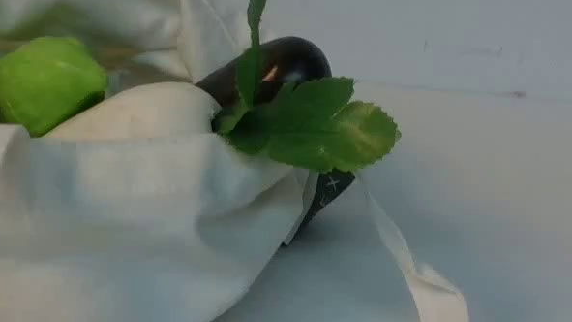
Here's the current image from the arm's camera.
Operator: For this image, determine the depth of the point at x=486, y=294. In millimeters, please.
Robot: 400
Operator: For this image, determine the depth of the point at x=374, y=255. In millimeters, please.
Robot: 417
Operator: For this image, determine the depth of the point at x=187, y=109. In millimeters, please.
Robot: 343
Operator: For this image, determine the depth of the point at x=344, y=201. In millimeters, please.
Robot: 457
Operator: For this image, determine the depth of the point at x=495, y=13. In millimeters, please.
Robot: 579
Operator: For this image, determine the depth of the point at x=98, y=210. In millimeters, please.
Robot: 308
